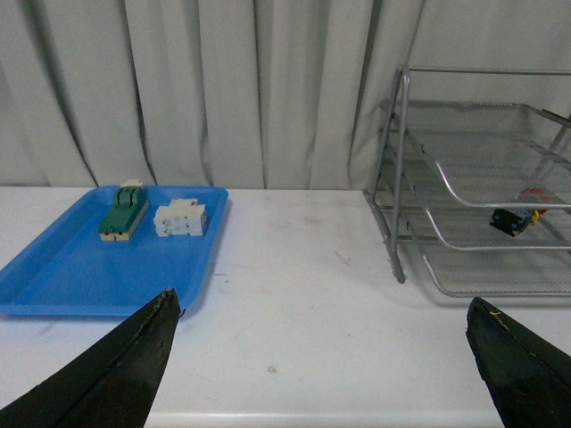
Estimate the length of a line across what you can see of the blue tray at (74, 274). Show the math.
Real size: about 27.1 cm
Opposite edges: (22, 251), (211, 251)
Size in pixels = 211 - 22 = 189 px
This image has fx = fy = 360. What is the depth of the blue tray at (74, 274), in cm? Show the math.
Depth = focal length * real size / size in pixels = 360 * 27.1 / 189 = 51.6 cm
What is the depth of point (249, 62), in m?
0.60
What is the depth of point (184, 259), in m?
0.55
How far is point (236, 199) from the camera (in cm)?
72.7
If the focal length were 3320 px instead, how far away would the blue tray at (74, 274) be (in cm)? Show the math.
Depth = focal length * real size / size in pixels = 3320 * 27.1 / 189 = 476.0 cm
